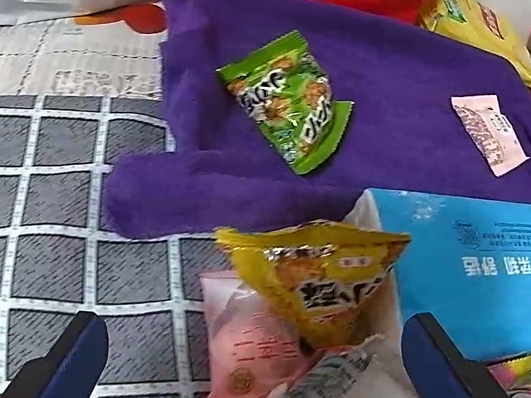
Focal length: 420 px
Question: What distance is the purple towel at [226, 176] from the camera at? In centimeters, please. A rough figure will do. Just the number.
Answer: 19

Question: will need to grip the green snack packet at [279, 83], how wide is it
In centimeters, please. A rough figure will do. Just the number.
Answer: 5

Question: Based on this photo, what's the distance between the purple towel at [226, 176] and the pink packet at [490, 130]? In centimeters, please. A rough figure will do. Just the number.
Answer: 24

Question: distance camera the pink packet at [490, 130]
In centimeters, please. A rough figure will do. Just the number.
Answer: 31

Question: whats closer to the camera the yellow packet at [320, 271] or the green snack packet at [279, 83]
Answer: yellow packet

